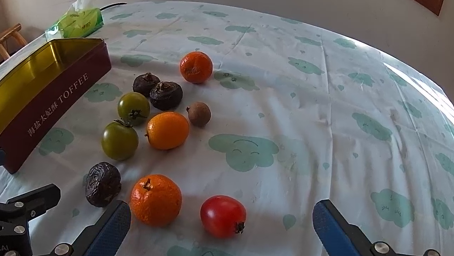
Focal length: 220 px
Q: If the red tomato near x=222, y=215 were pushed to the cloud-print cloth near x=317, y=116, would it move closer to the viewer or farther from the viewer?
A: farther
Q: Is the red tomato near x=222, y=215 less wide than 55 millimeters?
A: Yes.
Q: Left or right: which way does the red tomato near x=222, y=215 travel to reach the cloud-print cloth near x=317, y=116 in this shot?
A: right
